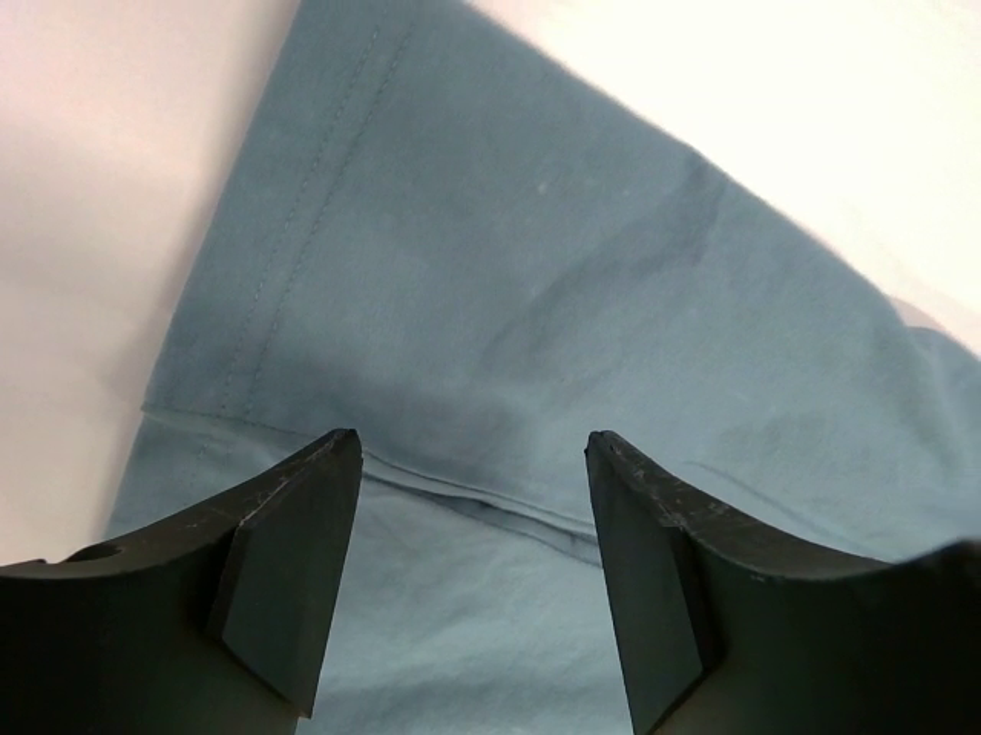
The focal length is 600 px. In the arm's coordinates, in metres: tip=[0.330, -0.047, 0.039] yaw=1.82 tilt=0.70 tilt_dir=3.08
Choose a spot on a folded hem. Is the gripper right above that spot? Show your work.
Folded hem: pixel (479, 493)
Spot straight below the gripper: (454, 415)
Offset right in the image ~ 0.007 m
Offset up in the image ~ -0.025 m
Image right, in the arm's axes = (cos(yaw), sin(yaw)) = (cos(1.82), sin(1.82)) = (-0.247, 0.969)
Image up, in the arm's axes = (-sin(yaw), cos(yaw)) = (-0.969, -0.247)
Move = offset right * image right + offset up * image up = 0.007 * (-0.247, 0.969) + (-0.025) * (-0.969, -0.247) = (0.022, 0.013) m
Goal = tip + move = (0.330, -0.047) + (0.022, 0.013) = (0.352, -0.034) m
Length of the move = sqrt(0.022**2 + 0.013**2) = 0.026 m
Lined up (within 0.02 m)? 0.026 >= 0.02, so no
